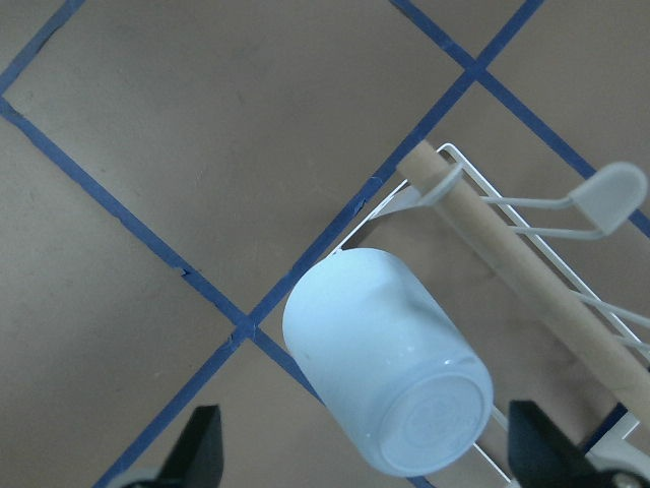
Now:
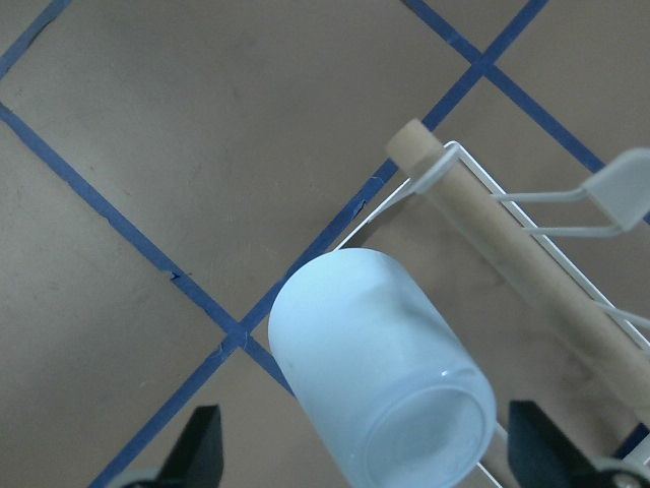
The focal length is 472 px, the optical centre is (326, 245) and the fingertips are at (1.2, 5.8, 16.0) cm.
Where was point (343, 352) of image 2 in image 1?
[357, 345]
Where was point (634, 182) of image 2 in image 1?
[615, 193]
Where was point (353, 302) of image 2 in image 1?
[364, 299]
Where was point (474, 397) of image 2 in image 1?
[474, 382]
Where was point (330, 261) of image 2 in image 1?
[340, 261]
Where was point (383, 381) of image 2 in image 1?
[394, 370]
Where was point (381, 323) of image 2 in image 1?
[390, 318]
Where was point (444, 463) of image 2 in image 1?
[447, 440]
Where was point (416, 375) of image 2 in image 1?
[424, 364]
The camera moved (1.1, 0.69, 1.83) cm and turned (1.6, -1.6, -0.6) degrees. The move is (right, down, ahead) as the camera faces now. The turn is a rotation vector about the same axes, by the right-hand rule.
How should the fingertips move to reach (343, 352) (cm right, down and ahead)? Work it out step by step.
Match in image 1: (357, 345)
Lens distortion: small
With the camera's turn undone = (357, 345) rotated by (-1.6, 1.6, 0.6) degrees = (369, 359)
Disparity in x = 369 − 343 = 26 px
Pixels from centre = 369 − 326 = 43 px
Depth = (focal length × move right − pixels from centre × move ahead) ÷ disparity = (472 × 1.1 − 43 × 1.83) ÷ 26 = (519.2 − 78.69) ÷ 26 = 440.51 ÷ 26 = 16.9 cm
Right of the camera = (x − centre x) × depth ÷ focal length = (343 − 326) × 16.9 ÷ 472 = 0.6 cm
Down from the camera = (y − centre y) × depth ÷ focal length = (352 − 245) × 16.9 ÷ 472 = 3.8 cm
Offset = (right, down, depth) − fingertips = (0.6, 3.8, 16.9) − (1.2, 5.8, 16.0) = (-0.6, -2.0, 0.9) cm
Is that point where the fingertips would close? no
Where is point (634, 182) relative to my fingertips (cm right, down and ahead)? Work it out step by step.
Match in image 1: (615, 193)
Lens distortion: small
With the camera's turn undone = (615, 193) rotated by (-1.6, 1.6, 0.6) degrees = (633, 209)
Disparity in y = 209 − 182 = 27 px
Pixels from centre = 209 − 245 = -36 px
Depth = (focal length × move down − pixels from centre × move ahead) ÷ disparity = (472 × 0.69 − (-36) × 1.83) ÷ 27 = (325.68 − (-65.88)) ÷ 27 = 391.56 ÷ 27 = 14.5 cm
Right of the camera = (x − centre x) × depth ÷ focal length = (634 − 326) × 14.5 ÷ 472 = 9.5 cm
Down from the camera = (y − centre y) × depth ÷ focal length = (182 − 245) × 14.5 ÷ 472 = -1.9 cm
Offset = (right, down, depth) − fingertips = (9.5, -1.9, 14.5) − (1.2, 5.8, 16.0) = (8.3, -7.7, -1.5) cm
Is that point where the fingertips would close? no
